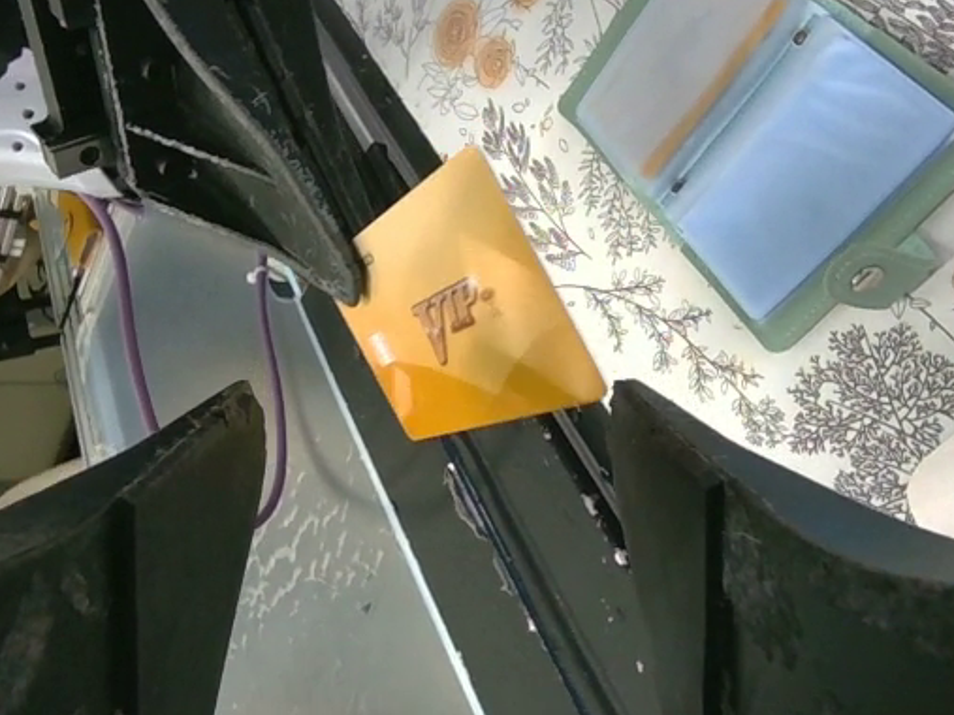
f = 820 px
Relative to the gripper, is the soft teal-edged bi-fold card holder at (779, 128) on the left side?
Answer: No
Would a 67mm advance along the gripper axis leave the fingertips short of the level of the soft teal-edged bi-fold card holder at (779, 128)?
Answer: Yes
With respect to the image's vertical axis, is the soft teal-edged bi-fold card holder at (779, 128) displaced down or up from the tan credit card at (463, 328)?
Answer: Up
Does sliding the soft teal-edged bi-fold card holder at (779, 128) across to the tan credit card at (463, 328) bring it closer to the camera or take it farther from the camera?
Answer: Closer
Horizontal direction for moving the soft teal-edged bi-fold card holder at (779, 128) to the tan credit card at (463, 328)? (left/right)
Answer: Left
